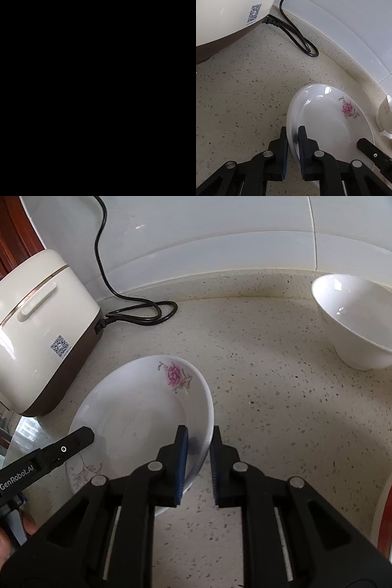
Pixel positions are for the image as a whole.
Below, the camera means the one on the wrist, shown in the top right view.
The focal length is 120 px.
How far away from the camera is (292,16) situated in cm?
26.2

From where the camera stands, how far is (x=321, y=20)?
0.26 metres

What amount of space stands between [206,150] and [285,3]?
0.33 metres

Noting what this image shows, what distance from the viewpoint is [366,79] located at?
30.9cm

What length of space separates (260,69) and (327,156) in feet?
0.46

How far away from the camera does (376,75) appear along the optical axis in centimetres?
30.3

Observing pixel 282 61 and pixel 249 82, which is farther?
pixel 282 61

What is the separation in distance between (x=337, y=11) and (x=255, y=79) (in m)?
0.25

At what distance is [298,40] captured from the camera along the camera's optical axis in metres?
0.27

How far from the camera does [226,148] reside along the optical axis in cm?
9.4

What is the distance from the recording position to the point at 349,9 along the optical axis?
21.5 centimetres

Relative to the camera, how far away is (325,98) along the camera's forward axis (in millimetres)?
180

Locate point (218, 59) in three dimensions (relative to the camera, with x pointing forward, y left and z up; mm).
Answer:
(138, 101, 52)

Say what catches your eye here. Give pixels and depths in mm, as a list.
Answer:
- white bowl (390, 115): 213 mm
- cream rice cooker (204, 9): 60 mm

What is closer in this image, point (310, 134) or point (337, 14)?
point (310, 134)

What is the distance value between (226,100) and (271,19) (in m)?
0.19

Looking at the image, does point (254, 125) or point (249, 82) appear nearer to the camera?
point (254, 125)

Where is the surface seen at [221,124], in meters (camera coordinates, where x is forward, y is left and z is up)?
(0.103, 0.070, -0.026)
